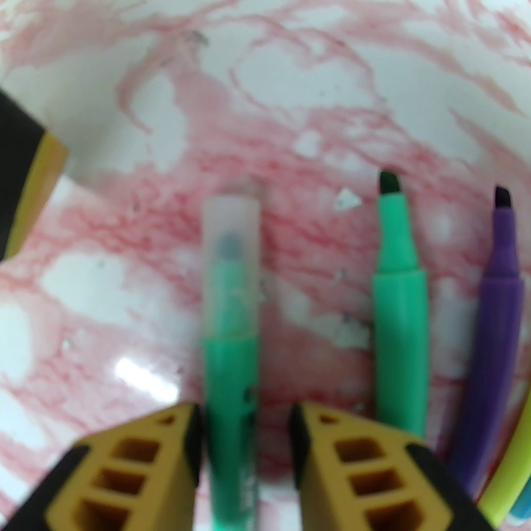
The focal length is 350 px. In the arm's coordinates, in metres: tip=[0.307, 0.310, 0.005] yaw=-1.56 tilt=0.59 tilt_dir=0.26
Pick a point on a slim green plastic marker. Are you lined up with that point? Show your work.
Slim green plastic marker: at (399, 282)
Going straight down, the gripper lands at: (255, 422)
Gap right in the image ≈ 0.036 m
Gap up in the image ≈ 0.040 m
Image right, in the arm's axes = (cos(yaw), sin(yaw)) = (cos(-1.56), sin(-1.56)) = (0.011, -1.000)
Image up, in the arm's axes = (-sin(yaw), cos(yaw)) = (1.000, 0.011)
Move = gap right × image right + gap up × image up = 0.036 × (0.011, -1.000) + 0.040 × (1.000, 0.011) = (0.040, -0.036) m
Goal = tip + move = (0.307, 0.310) + (0.040, -0.036) = (0.347, 0.274) m
Distance to move = √(0.040² + (-0.036)²) = 0.054 m
Lined up (within 0.02 m)? 0.054 ≥ 0.02, so no
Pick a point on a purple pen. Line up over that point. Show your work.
Purple pen: at (502, 288)
Going straight down, the gripper lands at: (255, 422)
Gap right in the image ≈ 0.068 m
Gap up in the image ≈ 0.036 m
Image right, in the arm's axes = (cos(yaw), sin(yaw)) = (cos(-1.56), sin(-1.56)) = (0.011, -1.000)
Image up, in the arm's axes = (-sin(yaw), cos(yaw)) = (1.000, 0.011)
Move = gap right × image right + gap up × image up = 0.068 × (0.011, -1.000) + 0.036 × (1.000, 0.011) = (0.037, -0.068) m
Goal = tip + move = (0.307, 0.310) + (0.037, -0.068) = (0.344, 0.242) m
Distance to move = √(0.037² + (-0.068)²) = 0.077 m
Already lined up (within 0.02 m)? 0.077 ≥ 0.02, so no
